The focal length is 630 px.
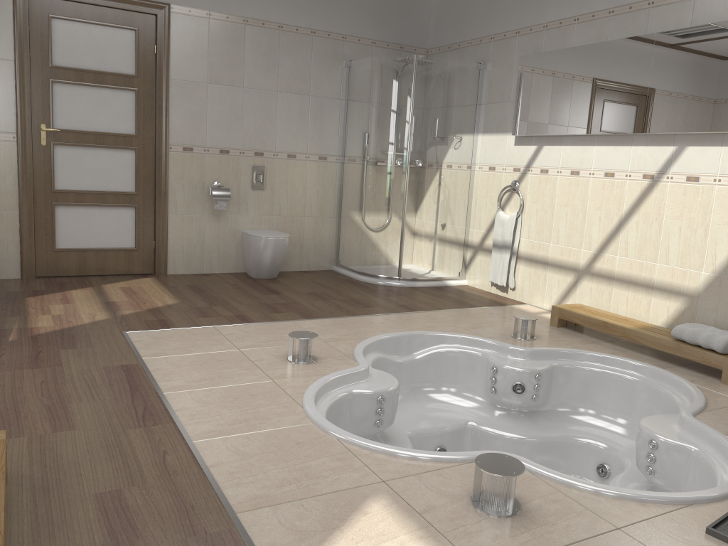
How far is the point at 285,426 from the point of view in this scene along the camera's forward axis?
239 centimetres

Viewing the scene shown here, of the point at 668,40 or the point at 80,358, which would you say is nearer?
the point at 80,358

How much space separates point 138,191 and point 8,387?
2692 mm

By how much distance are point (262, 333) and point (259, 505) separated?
6.16 feet

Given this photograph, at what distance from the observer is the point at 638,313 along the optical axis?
4086 mm

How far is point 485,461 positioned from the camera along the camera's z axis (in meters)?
1.92

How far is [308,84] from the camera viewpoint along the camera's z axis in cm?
554

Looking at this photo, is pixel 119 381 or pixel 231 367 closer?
pixel 119 381

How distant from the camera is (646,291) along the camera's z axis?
4030 millimetres

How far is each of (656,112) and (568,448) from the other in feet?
6.85

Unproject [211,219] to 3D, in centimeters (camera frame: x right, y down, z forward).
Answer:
(-129, -45, 534)

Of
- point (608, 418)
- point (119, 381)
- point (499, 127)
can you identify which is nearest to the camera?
point (119, 381)

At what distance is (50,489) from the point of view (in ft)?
6.08

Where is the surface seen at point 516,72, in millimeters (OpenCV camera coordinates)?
(1213, -1591, 5014)

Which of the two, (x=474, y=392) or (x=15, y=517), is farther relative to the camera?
(x=474, y=392)

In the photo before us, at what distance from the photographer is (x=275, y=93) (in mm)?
5414

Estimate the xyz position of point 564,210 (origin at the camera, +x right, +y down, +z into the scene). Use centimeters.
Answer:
(147, -46, 461)

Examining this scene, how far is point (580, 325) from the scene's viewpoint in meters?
4.35

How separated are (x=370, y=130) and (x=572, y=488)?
3859mm

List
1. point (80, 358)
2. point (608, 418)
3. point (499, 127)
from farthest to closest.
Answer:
point (499, 127) > point (608, 418) > point (80, 358)

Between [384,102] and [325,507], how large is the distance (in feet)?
13.1

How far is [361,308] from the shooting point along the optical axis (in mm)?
4442

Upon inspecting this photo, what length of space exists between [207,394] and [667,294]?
9.35ft
